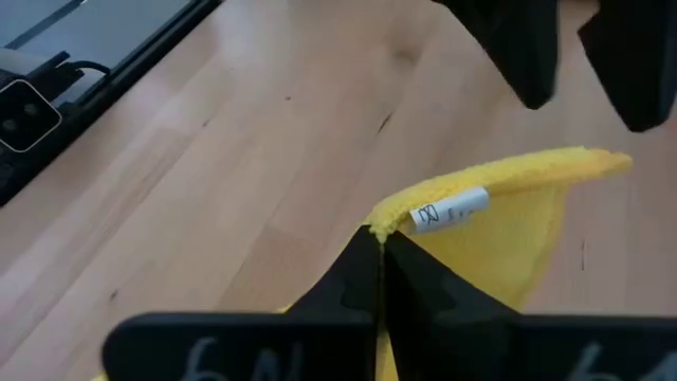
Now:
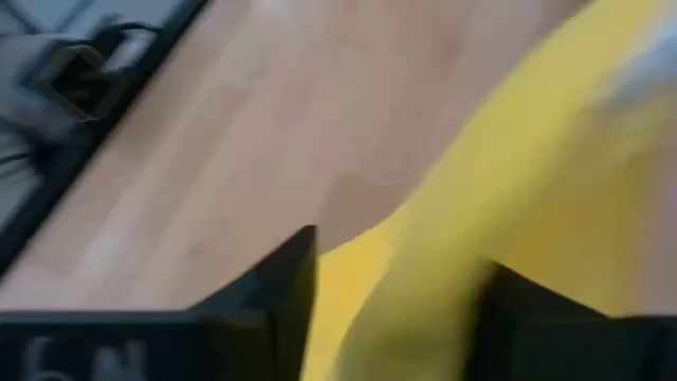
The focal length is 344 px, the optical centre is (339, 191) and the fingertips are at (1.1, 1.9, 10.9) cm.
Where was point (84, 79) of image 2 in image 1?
[27, 112]
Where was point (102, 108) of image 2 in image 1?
[38, 142]
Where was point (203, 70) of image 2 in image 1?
[152, 115]
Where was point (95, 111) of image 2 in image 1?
[33, 145]
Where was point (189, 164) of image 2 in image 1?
[120, 208]
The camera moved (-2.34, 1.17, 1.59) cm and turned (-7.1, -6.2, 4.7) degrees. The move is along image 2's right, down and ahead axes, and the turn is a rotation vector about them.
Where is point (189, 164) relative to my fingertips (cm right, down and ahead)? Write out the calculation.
Same point in image 1: (120, 208)
Lens distortion: small, but the point shifts too little to triangulate reliably
Depth ≈ 25.3 cm
Right of the camera = (x − centre x) × depth / focal length = (189 − 339) × 25.3 / 344 = -11.0 cm
Down from the camera = (y − centre y) × depth / focal length = (164 − 191) × 25.3 / 344 = -2.0 cm
Offset = (right, down, depth) − fingertips = (-11.0, -2.0, 25.3) − (1.1, 1.9, 10.9) = (-12.1, -3.9, 14.4) cm
Between the fingers? no
